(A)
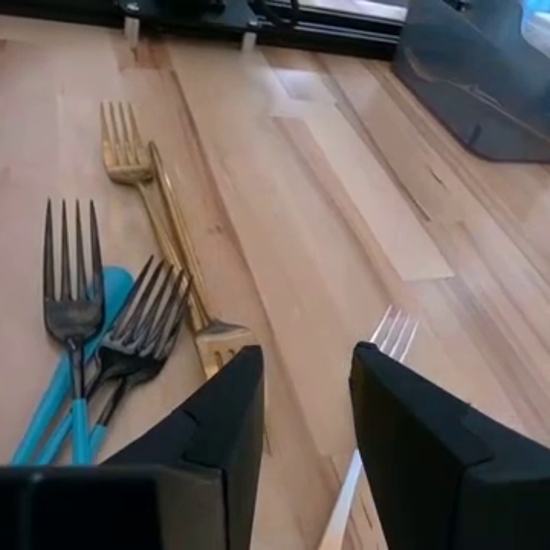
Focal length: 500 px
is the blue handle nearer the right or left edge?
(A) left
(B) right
A
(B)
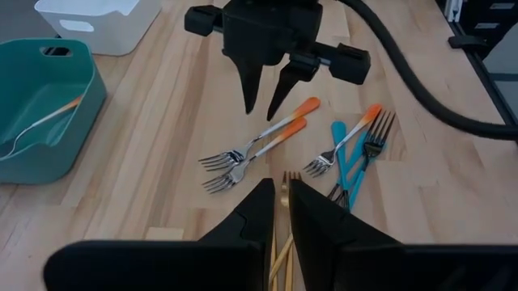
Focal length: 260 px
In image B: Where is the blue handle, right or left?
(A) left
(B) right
B
